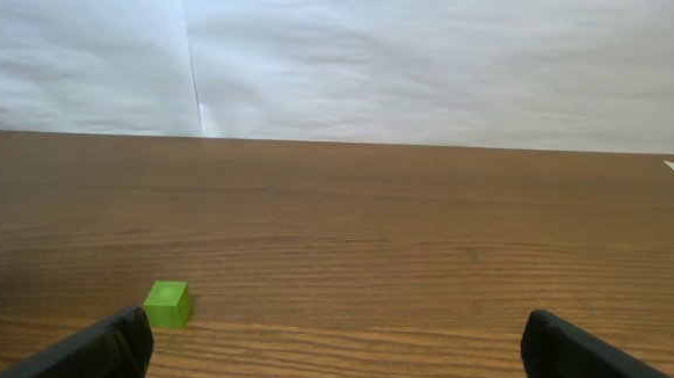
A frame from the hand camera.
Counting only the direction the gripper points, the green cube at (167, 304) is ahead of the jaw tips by 5.9 in.
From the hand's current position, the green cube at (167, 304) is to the left.
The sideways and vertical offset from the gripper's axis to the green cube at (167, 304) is 5.2 in to the left and 5.1 in down.
